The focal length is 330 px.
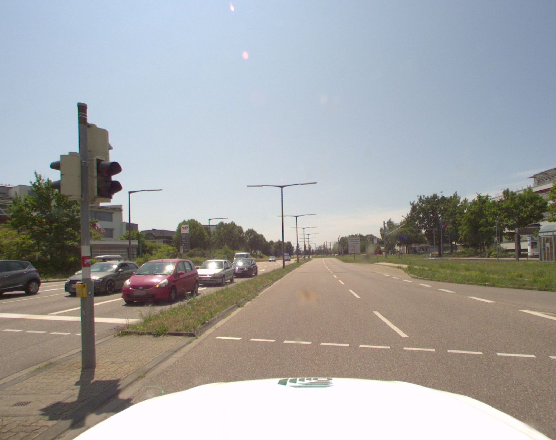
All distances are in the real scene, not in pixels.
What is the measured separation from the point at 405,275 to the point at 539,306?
50.0 feet

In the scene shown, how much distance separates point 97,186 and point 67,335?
3725 mm

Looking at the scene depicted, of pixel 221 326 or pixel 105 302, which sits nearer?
pixel 221 326

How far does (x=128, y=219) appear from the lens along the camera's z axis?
122 feet

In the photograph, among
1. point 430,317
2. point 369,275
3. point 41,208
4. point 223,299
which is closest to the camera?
point 430,317

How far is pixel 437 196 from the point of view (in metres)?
69.2

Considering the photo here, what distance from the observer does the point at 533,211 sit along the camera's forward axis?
4269cm

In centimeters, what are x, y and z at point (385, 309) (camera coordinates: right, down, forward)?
(300, 246, 892)

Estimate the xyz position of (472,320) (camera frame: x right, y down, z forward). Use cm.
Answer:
(443, 225, 711)

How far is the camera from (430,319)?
293 inches

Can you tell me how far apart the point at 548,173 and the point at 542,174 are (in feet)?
3.02

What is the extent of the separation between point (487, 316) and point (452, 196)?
67096 millimetres

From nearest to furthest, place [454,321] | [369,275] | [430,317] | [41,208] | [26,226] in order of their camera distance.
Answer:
[454,321], [430,317], [369,275], [41,208], [26,226]

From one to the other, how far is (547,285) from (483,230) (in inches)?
1764

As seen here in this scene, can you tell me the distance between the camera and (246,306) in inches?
404

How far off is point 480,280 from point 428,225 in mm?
57902

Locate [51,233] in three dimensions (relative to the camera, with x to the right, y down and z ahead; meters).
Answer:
(-21.78, 1.44, 34.06)

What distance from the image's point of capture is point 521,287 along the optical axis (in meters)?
13.6

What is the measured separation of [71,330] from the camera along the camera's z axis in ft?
24.3

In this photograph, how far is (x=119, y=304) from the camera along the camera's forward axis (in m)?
11.6

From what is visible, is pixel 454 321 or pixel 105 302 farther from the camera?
pixel 105 302

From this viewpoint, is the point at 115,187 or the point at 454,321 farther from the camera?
the point at 454,321

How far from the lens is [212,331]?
6.88 metres
